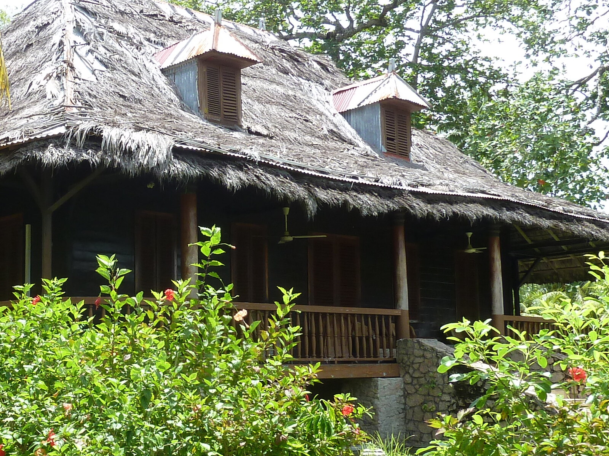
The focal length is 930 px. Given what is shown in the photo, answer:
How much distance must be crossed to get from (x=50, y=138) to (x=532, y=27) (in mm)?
18203

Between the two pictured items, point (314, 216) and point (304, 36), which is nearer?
point (314, 216)

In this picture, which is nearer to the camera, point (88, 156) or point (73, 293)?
point (88, 156)

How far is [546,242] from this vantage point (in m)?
17.8

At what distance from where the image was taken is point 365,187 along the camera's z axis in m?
12.2

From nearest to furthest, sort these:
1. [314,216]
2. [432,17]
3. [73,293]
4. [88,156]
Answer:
[88,156], [73,293], [314,216], [432,17]

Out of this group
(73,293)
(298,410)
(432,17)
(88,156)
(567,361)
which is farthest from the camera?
(432,17)

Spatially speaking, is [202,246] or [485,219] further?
[485,219]

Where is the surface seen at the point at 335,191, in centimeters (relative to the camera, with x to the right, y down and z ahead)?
(34, -44, 1167)

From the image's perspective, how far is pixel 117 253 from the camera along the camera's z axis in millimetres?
12134

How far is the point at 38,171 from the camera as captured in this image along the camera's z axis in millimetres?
10622

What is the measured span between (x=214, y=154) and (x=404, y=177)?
401 centimetres

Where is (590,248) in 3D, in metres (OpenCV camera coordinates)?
(5.08, 0.40, 18.33)

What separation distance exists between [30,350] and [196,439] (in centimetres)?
135

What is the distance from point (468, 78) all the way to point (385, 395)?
57.4ft

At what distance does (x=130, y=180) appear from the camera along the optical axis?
1209cm

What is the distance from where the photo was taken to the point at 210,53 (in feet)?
44.1

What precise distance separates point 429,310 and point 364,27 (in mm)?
13956

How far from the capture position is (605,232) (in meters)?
15.4

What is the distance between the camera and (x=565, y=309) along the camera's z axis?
4012mm

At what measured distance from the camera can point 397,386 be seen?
43.8ft

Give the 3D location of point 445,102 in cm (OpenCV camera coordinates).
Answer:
(398, -367, 2888)

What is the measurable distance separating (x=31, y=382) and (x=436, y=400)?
9.03m
